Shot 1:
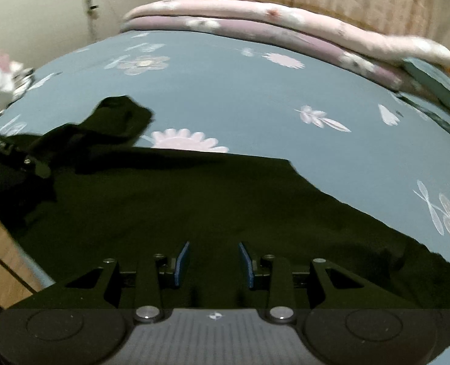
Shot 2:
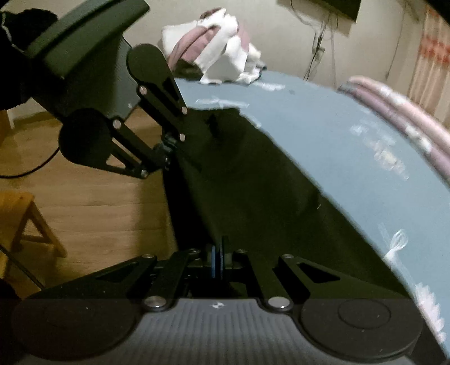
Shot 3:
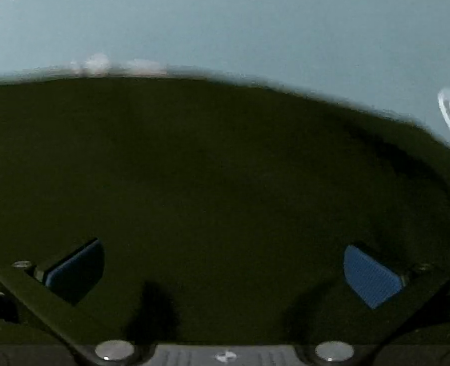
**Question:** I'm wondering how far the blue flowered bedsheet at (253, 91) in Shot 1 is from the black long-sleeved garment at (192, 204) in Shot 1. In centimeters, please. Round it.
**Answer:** Around 34 cm.

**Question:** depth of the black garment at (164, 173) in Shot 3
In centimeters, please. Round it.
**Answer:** Around 20 cm.

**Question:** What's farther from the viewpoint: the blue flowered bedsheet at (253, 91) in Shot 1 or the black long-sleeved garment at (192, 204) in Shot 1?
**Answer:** The blue flowered bedsheet.

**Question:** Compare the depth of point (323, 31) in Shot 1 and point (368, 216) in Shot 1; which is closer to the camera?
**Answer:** Point (368, 216) in Shot 1.

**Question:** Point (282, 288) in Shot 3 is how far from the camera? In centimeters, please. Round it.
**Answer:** Around 16 cm.

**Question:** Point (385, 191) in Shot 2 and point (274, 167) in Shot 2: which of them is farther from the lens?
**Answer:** Point (385, 191) in Shot 2.

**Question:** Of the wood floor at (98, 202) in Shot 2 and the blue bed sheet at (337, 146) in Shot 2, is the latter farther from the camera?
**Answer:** No.

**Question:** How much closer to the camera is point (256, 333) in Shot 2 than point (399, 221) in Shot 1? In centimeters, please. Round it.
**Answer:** 23 cm.

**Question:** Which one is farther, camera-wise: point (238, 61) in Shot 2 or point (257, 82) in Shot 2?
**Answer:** Point (257, 82) in Shot 2.

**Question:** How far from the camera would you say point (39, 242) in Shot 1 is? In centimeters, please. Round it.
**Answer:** Around 21 cm.

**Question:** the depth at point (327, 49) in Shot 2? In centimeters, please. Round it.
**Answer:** Around 129 cm.

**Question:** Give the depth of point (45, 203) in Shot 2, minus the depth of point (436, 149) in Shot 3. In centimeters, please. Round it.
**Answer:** 57 cm.

